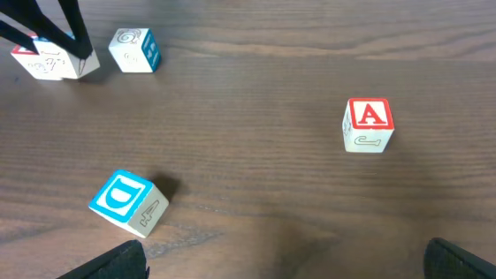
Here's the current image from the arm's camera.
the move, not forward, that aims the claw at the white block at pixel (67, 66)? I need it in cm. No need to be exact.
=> 19 to the left / 4 up
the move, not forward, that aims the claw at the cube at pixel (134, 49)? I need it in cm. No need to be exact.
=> 13 to the left / 5 up
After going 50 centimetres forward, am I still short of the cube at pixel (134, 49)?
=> No.
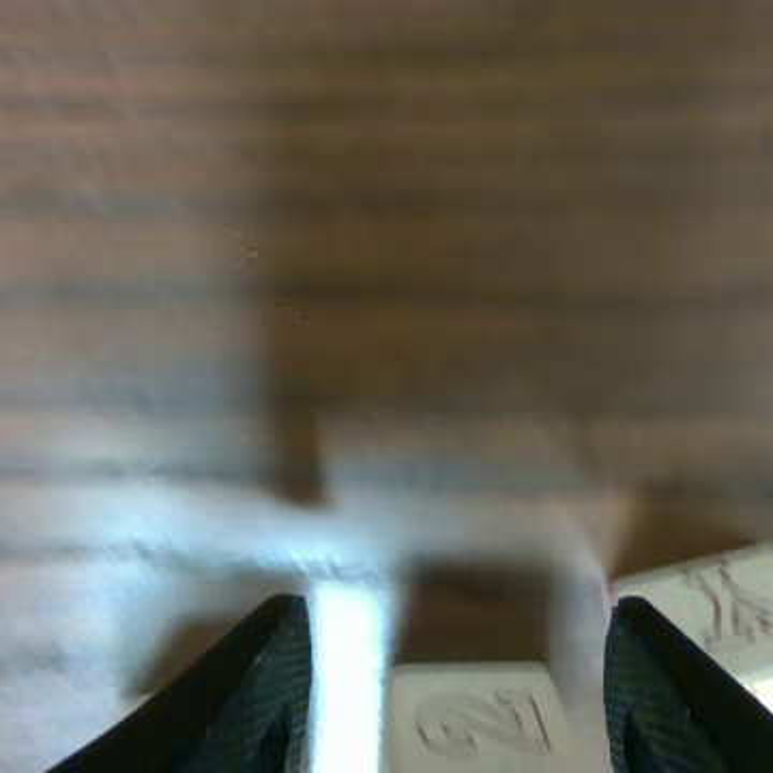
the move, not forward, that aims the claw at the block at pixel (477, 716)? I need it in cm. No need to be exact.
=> 0 to the right / 2 down
